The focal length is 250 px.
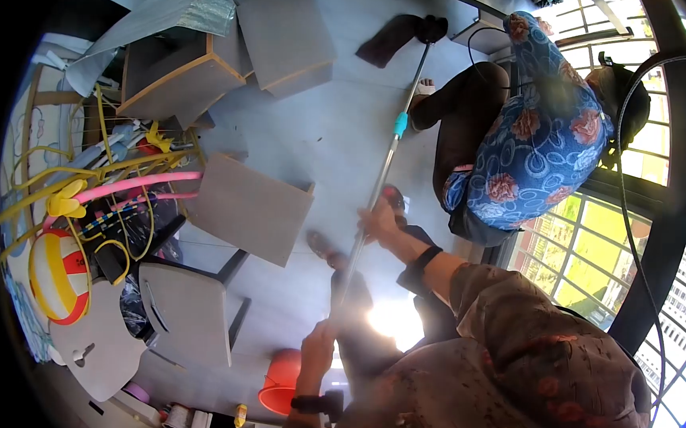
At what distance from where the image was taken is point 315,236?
1.090m

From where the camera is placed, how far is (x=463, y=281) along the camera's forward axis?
1.061 feet

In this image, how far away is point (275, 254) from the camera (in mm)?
739

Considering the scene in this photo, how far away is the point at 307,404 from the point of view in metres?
0.344

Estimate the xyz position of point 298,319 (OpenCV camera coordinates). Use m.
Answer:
(-0.255, 0.570, 1.236)

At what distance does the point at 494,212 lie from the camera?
22.63 inches

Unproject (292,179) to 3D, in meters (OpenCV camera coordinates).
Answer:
(-0.210, -0.143, 1.000)

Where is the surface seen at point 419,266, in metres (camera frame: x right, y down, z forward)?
(0.133, 0.092, 0.407)

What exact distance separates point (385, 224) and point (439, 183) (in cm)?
30.0

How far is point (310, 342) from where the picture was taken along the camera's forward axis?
42.9cm

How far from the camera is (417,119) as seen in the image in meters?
0.888

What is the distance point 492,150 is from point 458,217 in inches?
9.23

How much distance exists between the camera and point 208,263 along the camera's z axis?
1.038m

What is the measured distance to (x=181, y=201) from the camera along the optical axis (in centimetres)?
92.9
